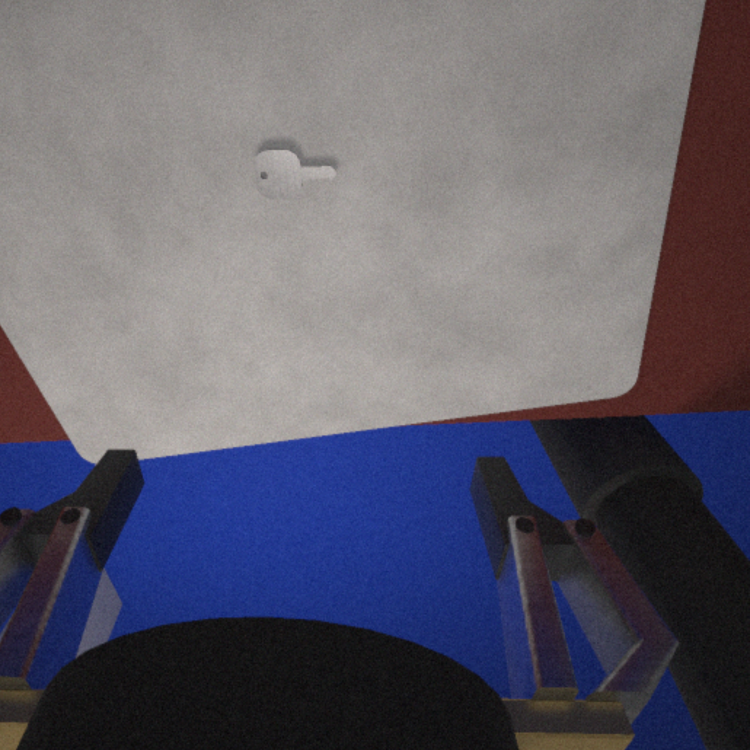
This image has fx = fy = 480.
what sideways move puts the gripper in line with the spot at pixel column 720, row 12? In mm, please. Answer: 188 right
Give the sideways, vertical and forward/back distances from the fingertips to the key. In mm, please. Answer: 22 left; 55 up; 166 forward
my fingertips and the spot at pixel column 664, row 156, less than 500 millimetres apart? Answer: yep
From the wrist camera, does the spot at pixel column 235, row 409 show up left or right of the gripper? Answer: left
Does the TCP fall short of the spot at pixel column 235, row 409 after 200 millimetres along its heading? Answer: nope
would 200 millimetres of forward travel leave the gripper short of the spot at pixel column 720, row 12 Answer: nope
